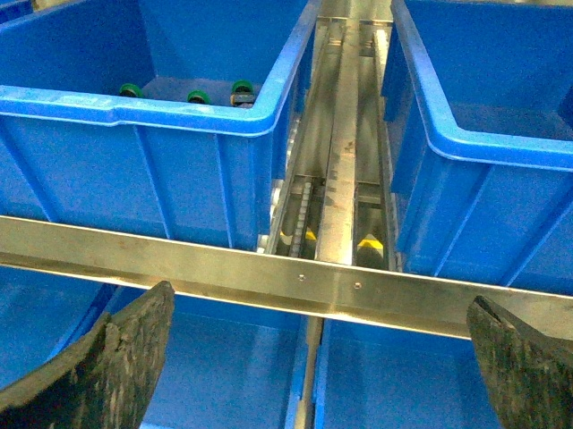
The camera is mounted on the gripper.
- true distance the point at (4, 97) to the point at (189, 130): 145 millimetres.
- range to the point at (440, 96): 291 millimetres.
- the point at (4, 97) depth (from camera): 267 millimetres.
- distance from camera to the point at (141, 189): 326 millimetres.
